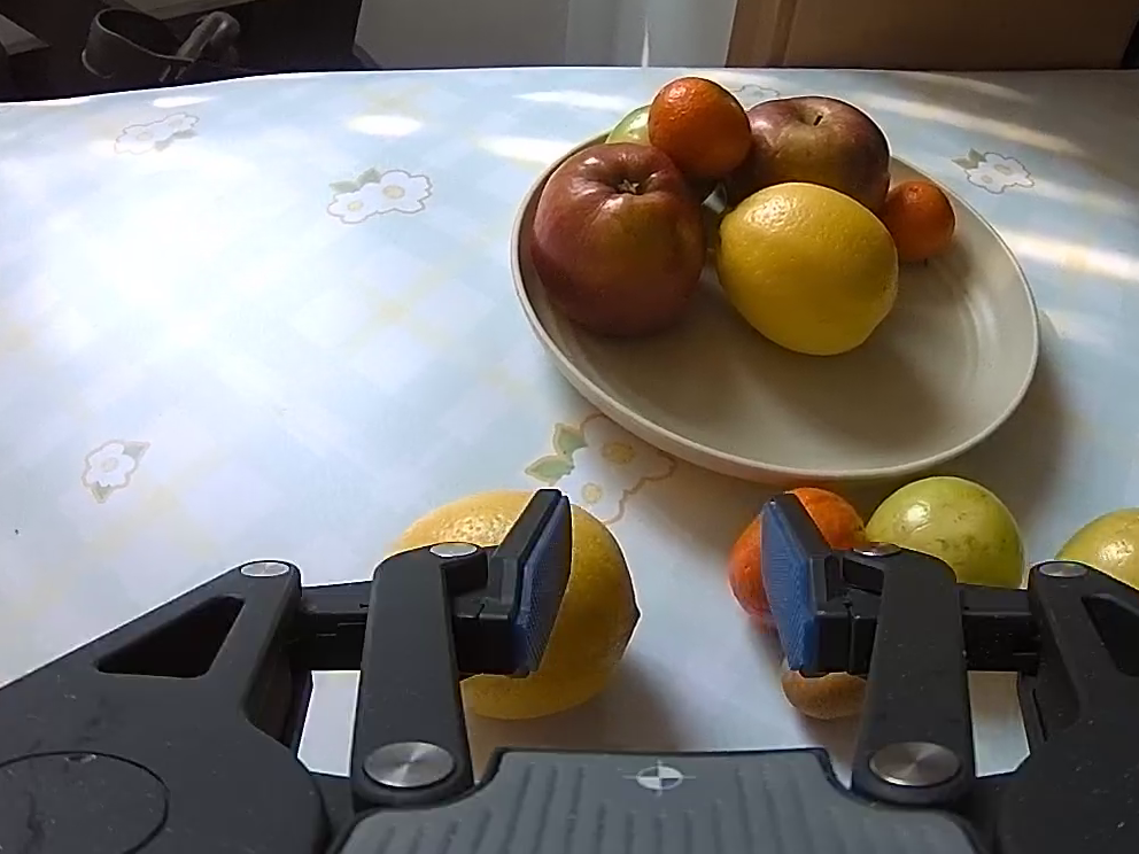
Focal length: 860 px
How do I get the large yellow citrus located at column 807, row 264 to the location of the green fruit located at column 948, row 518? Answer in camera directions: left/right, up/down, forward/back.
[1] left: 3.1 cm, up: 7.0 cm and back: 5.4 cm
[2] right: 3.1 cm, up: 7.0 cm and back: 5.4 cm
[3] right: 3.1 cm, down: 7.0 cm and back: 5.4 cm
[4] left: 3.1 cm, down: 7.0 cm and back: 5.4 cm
[3]
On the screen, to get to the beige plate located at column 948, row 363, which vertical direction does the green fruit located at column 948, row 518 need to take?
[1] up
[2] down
[1]
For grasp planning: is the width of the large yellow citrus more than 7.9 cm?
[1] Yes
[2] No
[2]
